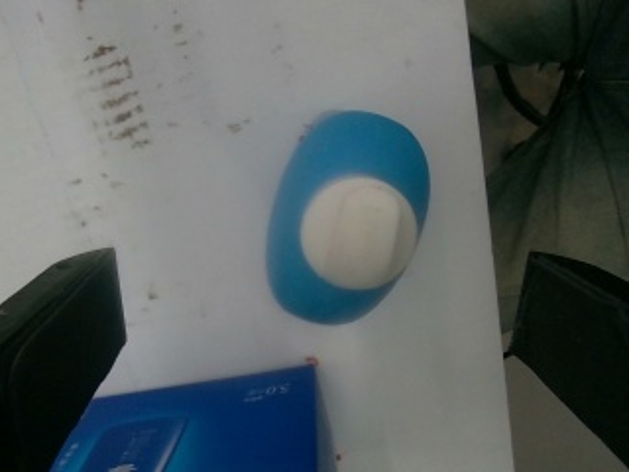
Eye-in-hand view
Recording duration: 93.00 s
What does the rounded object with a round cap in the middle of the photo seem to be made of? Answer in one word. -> Plastic
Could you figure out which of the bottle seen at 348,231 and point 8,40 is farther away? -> Of the bottle seen at 348,231 and point 8,40, the camera is farther from point 8,40.
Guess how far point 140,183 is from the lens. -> Point 140,183 has a depth from the camera of 30.3 cm.
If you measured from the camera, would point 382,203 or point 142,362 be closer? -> Of the two, point 382,203 and point 142,362, the one nearest the camera is point 382,203.
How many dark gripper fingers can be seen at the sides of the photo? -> There are two dark gripper fingers.
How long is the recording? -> 93.00 s
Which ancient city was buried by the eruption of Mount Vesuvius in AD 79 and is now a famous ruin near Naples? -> Pompeii
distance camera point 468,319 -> In camera coordinates, point 468,319 has a depth of 33.6 cm.
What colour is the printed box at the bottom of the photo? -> Blue
